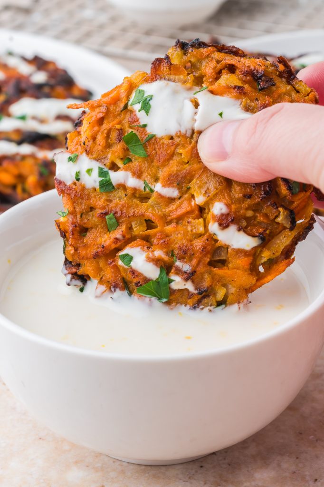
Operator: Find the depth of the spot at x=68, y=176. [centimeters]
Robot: Roughly 34 centimeters
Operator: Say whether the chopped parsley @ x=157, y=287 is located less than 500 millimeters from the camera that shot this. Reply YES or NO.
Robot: YES
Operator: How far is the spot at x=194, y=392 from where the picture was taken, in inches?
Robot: Roughly 12 inches
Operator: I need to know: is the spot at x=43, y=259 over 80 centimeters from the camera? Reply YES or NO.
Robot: NO
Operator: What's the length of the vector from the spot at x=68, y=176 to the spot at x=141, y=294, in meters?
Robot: Roughly 0.05 meters
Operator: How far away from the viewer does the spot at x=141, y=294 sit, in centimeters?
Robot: Roughly 34 centimeters
